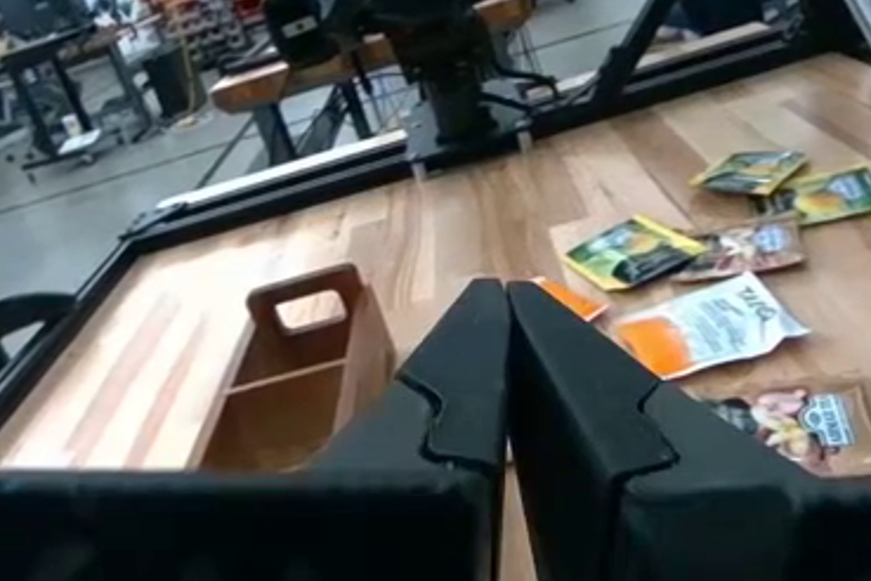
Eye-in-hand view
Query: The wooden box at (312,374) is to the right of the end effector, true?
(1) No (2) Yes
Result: 1
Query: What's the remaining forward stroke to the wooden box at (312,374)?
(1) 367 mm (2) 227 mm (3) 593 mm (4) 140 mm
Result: 2
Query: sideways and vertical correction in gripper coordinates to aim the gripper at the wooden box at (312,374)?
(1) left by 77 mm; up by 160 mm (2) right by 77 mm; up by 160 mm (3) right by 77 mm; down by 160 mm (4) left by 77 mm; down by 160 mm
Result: 4
